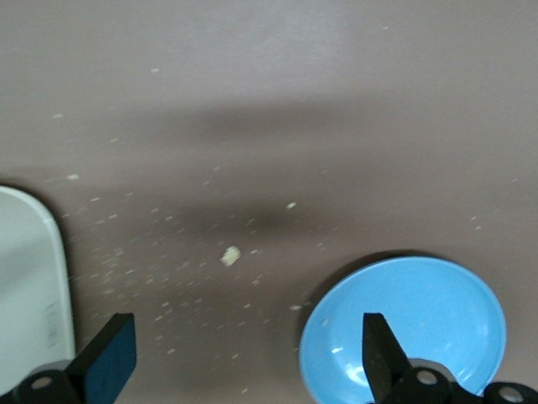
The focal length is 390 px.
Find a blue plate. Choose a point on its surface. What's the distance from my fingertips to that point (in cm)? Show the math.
Where the fingertips would meet: at (250, 321), depth: about 16.4 cm
Blue plate: at (446, 320), depth: about 38.5 cm
Forward = object depth - fingertip depth = 38.5 - 16.4 = 22.1 cm
Right of the fingertips: about 18.2 cm
Down from the fingertips: about 8.3 cm
Straight-line distance = sqrt(forward^2 + right^2 + down^2) = sqrt(22.1^2 + 18.2^2 + 8.3^2) = 29.8 cm
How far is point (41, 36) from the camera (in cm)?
31.6
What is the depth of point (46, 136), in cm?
33.7
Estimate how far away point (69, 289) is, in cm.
37.4
